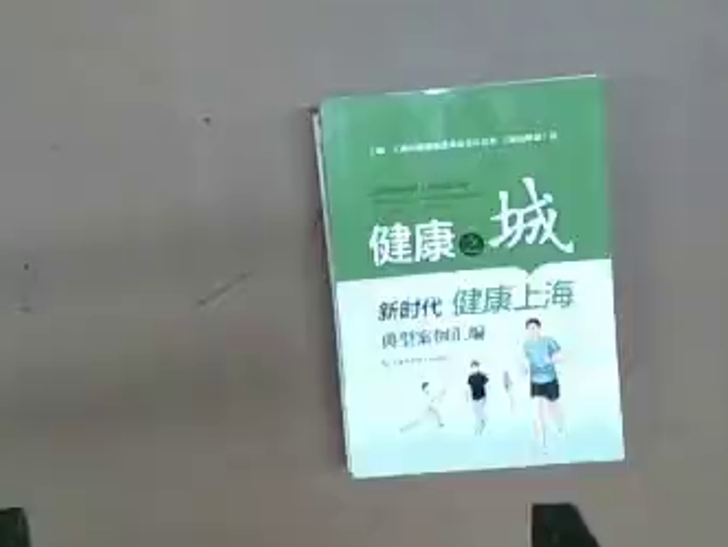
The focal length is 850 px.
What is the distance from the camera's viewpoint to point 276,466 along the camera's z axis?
1.926ft

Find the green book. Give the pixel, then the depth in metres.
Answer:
(469, 282), 0.531 metres

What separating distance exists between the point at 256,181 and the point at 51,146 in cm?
13.7

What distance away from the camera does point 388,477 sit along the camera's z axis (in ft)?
1.940

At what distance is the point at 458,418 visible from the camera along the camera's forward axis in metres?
0.545

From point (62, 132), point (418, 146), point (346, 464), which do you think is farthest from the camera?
point (346, 464)

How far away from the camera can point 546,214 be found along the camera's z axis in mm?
526

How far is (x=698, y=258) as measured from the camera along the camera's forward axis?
22.73 inches

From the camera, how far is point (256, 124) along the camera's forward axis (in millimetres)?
553

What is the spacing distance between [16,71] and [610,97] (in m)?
0.391

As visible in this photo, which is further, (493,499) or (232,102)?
(493,499)

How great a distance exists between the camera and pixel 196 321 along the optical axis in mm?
571

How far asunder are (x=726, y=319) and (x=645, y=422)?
3.49 inches

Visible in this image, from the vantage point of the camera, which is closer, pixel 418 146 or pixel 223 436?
pixel 418 146

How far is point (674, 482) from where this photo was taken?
59.9cm

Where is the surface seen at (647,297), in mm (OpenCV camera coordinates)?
(190, 15, 580)

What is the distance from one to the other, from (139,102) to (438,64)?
0.648 ft

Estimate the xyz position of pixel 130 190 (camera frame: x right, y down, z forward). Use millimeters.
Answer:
(-154, -56, 556)
